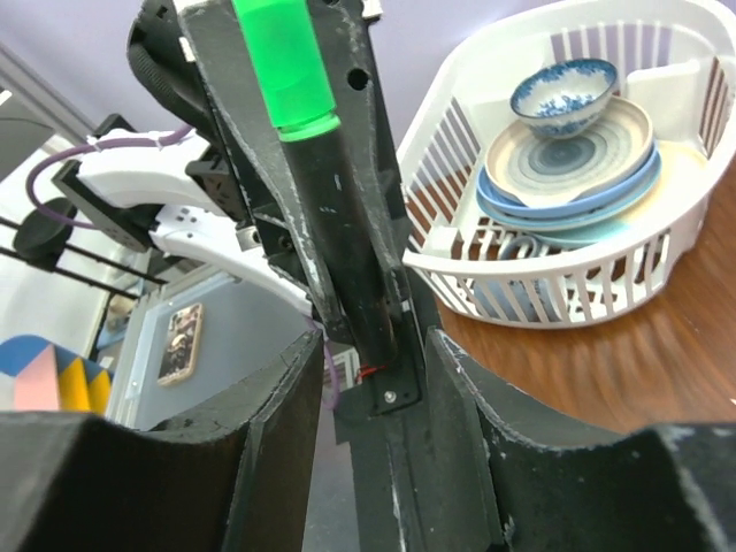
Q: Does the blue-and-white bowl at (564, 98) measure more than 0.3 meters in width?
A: No
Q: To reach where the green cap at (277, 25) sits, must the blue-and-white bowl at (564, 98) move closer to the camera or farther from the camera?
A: Closer
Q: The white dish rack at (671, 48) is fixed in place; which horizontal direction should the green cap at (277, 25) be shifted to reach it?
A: Right
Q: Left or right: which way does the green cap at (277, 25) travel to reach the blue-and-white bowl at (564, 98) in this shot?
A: Right
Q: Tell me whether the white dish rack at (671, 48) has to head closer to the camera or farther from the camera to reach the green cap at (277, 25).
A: Closer
